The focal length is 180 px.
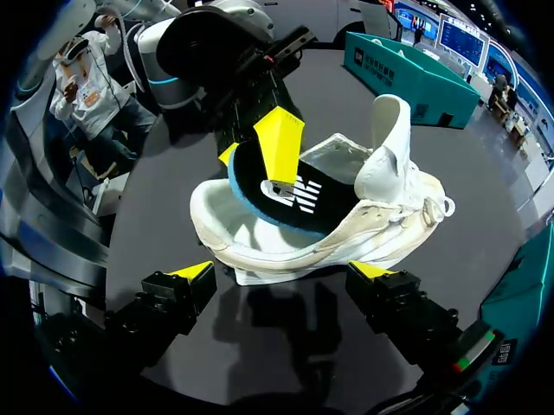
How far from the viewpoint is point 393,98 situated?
8.7 cm

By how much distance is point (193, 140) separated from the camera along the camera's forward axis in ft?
1.070

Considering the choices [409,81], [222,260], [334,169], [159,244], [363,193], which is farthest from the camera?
[409,81]

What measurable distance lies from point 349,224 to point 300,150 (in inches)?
7.93

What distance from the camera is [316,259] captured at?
0.399 feet

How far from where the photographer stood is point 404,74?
9.86 inches

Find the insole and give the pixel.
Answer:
[294, 203]

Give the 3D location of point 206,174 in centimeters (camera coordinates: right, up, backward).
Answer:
(-11.9, 4.0, -27.6)

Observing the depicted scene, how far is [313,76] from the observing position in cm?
44.1

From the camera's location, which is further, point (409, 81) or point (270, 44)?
point (409, 81)

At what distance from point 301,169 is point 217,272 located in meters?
0.155

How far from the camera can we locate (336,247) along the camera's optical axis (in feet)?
0.387

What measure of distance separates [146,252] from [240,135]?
23.1 centimetres

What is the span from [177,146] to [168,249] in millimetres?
216

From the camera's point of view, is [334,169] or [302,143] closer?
[334,169]

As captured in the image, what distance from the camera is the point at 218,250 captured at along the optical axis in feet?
0.389

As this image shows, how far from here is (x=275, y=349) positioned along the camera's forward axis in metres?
0.148

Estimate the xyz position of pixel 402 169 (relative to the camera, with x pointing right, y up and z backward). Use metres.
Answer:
(0.070, 0.017, -0.087)
